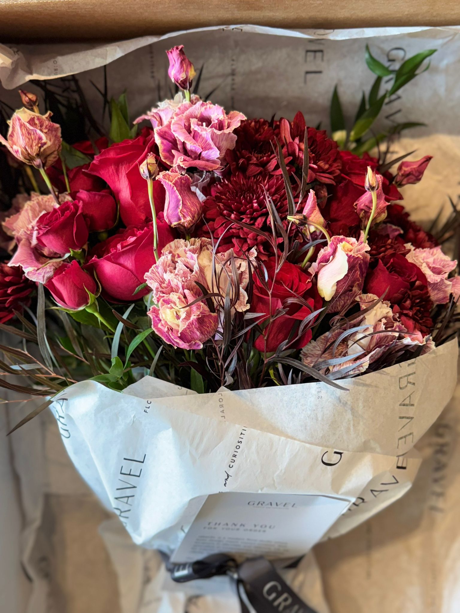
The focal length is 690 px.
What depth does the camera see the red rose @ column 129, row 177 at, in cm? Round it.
It's about 47 centimeters away.
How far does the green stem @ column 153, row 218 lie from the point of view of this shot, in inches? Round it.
Roughly 17 inches.
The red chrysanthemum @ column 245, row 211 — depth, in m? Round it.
0.44 meters, roughly.
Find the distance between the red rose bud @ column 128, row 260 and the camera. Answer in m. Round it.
Depth: 0.44 meters.
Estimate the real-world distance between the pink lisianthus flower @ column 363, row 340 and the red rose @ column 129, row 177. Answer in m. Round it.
I'd say 0.19 meters.
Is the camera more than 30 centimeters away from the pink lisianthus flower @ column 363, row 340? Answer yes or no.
Yes.
